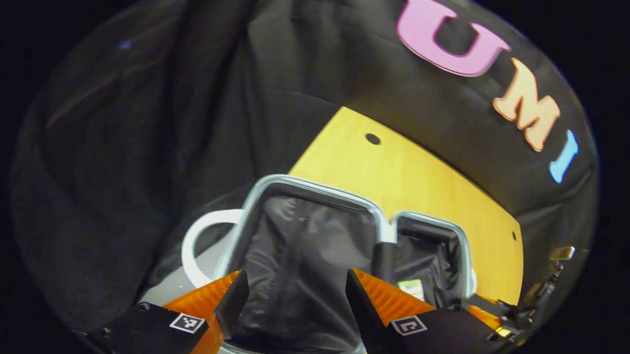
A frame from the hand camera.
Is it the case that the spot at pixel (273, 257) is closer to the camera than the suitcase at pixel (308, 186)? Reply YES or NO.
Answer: YES.
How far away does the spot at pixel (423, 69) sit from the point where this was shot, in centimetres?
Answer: Roughly 44.1cm.
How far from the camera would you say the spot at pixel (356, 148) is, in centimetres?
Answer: Roughly 53.9cm.
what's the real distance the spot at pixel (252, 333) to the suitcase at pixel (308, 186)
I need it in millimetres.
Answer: Roughly 261mm.
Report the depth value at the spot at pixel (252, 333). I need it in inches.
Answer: Roughly 6.6in.
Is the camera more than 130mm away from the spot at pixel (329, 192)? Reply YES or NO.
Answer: YES.
